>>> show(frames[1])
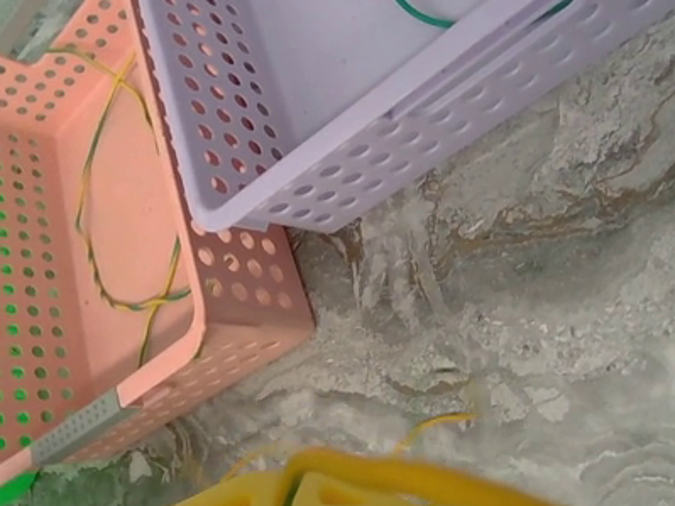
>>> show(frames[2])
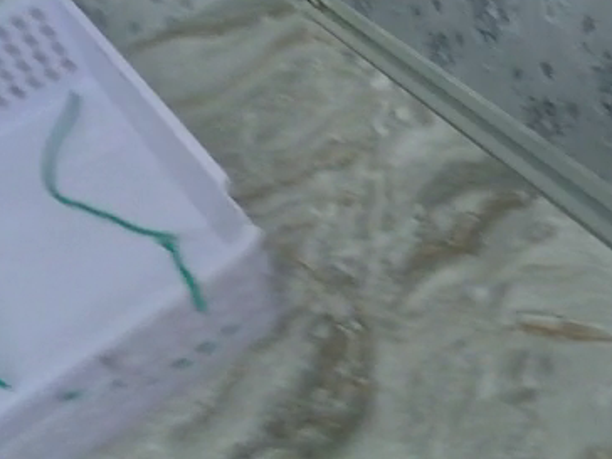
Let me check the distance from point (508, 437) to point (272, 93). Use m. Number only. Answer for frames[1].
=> 0.210
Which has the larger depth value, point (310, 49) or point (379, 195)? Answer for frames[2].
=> point (310, 49)
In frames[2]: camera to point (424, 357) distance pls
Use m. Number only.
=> 0.328
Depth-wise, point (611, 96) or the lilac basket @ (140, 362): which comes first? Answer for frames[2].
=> lilac basket @ (140, 362)
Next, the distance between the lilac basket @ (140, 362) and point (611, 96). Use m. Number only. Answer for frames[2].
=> 0.308
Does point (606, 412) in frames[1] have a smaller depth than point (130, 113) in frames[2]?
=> Yep
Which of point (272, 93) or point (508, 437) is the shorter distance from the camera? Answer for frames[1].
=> point (508, 437)
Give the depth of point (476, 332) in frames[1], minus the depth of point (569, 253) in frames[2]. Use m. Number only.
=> -0.073
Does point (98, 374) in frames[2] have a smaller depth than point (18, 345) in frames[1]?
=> Yep
